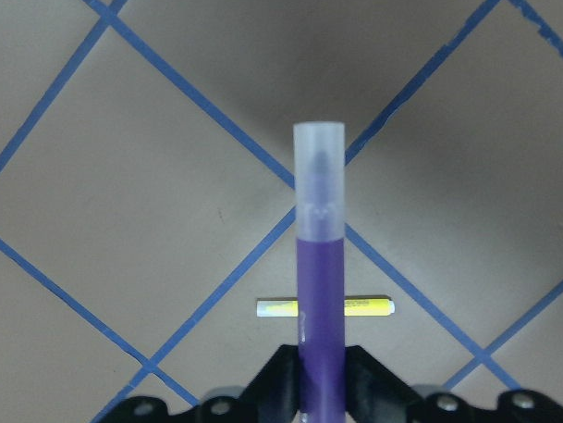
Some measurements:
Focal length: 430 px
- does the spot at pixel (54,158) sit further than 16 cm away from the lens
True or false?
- True
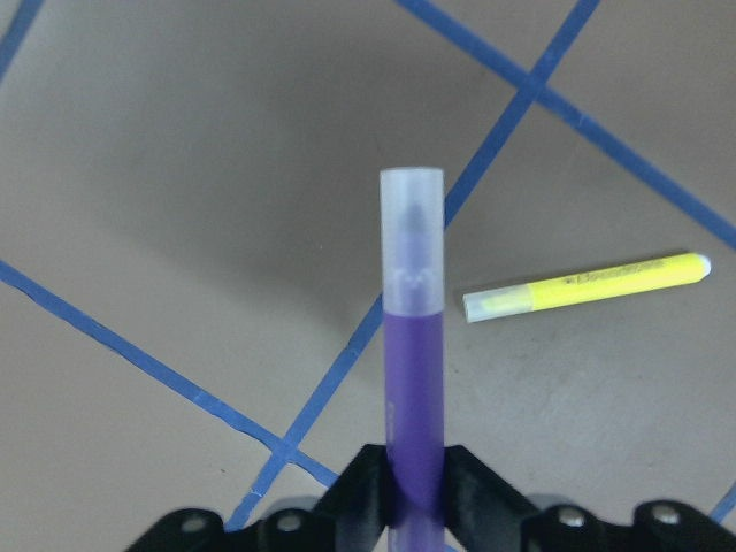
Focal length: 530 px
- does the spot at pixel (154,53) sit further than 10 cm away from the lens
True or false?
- True
